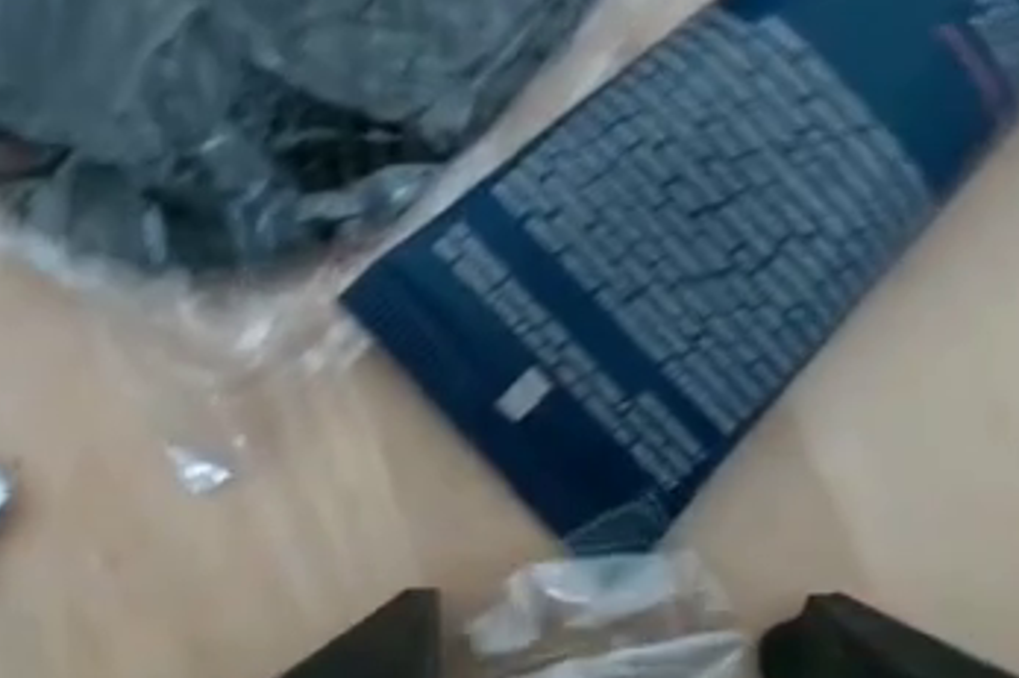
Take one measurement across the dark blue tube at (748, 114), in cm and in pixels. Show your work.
Real span ≈ 3.2 cm
Edge pixels: (673, 33), (889, 265)
Apparent span = √((889 - 673)² + (265 - 33)²) = 317 px
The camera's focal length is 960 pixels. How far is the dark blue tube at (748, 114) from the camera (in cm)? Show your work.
Depth = focal length · real span / apparent span = 960 · 3.2 / 317 = 9.7 cm
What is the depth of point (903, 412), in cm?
10.2
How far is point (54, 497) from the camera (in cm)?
10.3
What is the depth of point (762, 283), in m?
0.09
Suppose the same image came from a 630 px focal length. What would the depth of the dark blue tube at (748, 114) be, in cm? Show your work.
Depth = focal length · real span / apparent span = 630 · 3.2 / 317 = 6.4 cm
